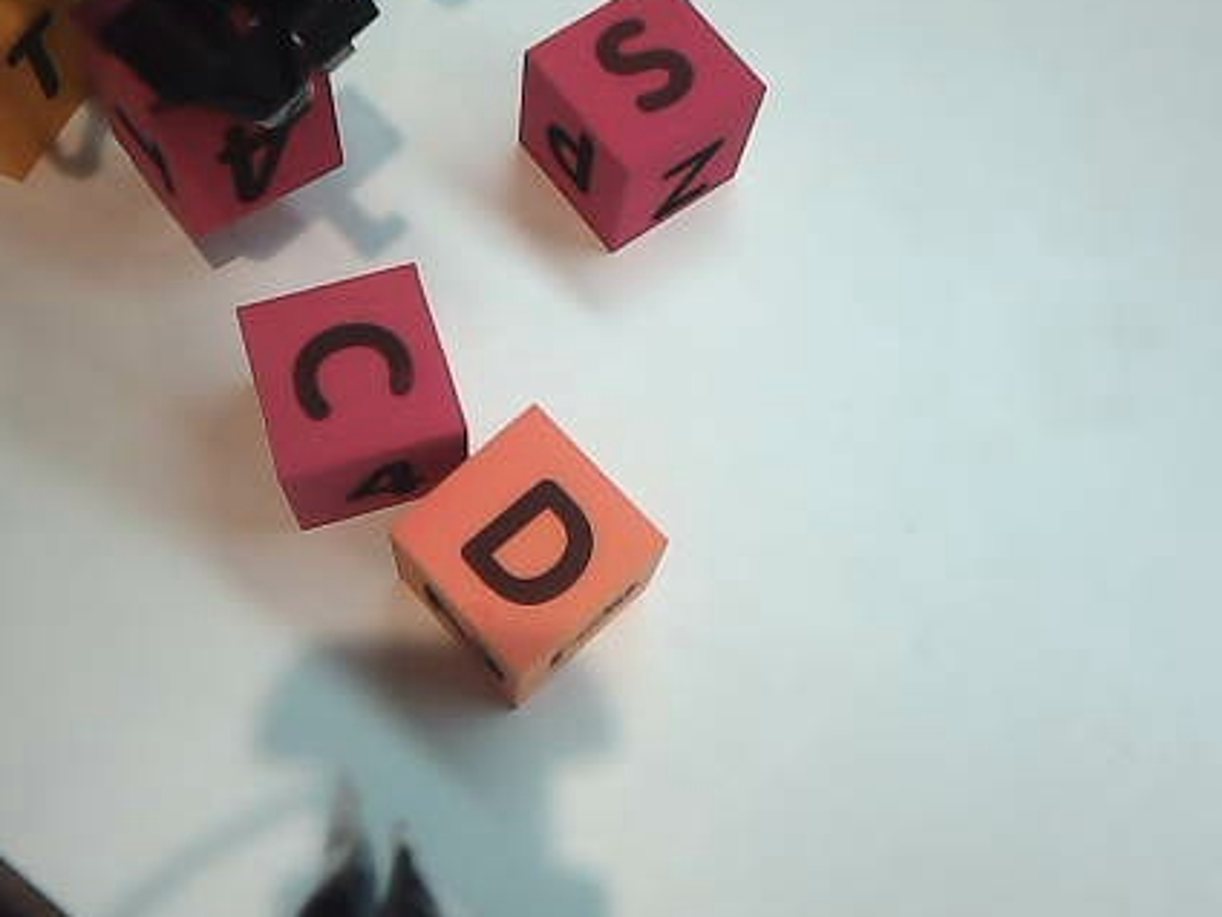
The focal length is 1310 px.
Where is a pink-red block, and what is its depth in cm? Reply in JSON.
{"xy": [641, 105], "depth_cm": 37.5}
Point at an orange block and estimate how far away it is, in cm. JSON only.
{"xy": [525, 546], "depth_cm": 32.7}
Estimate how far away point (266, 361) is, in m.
0.344
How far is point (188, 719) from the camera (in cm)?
35.9
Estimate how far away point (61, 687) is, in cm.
36.1
